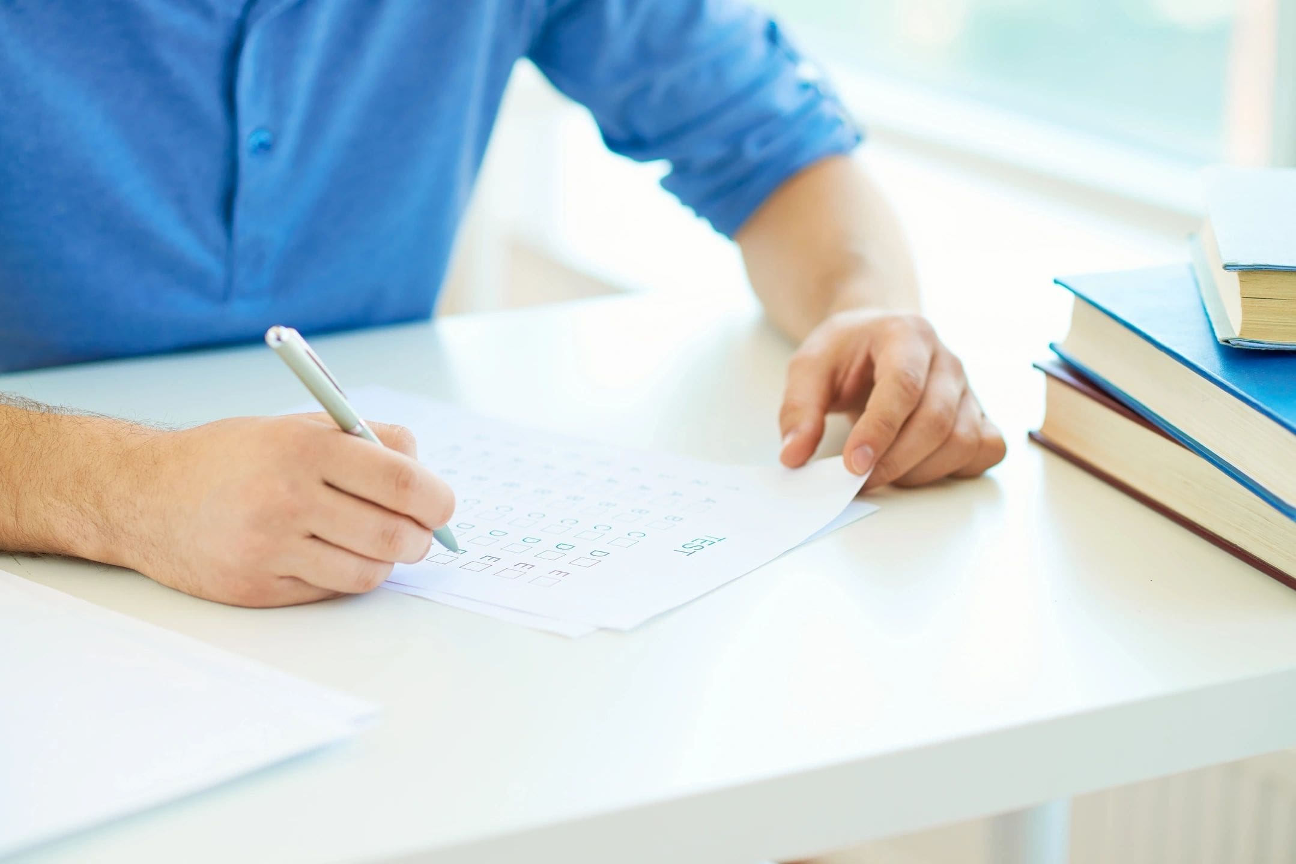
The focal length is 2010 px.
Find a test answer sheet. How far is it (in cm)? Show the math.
Location: (597, 519)
Endpoints: (357, 407), (874, 508)
Size in the image = √((874 − 357)² + (508 − 407)²) = 527 px
True size ≈ 23.5 cm
Distance = focal length × true size / size in the image = 2010 × 23.5 / 527 = 89.6 cm
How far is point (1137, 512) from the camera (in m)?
0.906
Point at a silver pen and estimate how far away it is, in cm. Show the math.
Location: (331, 394)
Endpoints: (274, 327), (457, 549)
Size in the image = √((457 − 274)² + (549 − 327)²) = 288 px
True size ≈ 11.5 cm
Distance = focal length × true size / size in the image = 2010 × 11.5 / 288 = 80.3 cm
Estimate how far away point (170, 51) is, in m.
1.133
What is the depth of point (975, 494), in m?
0.932
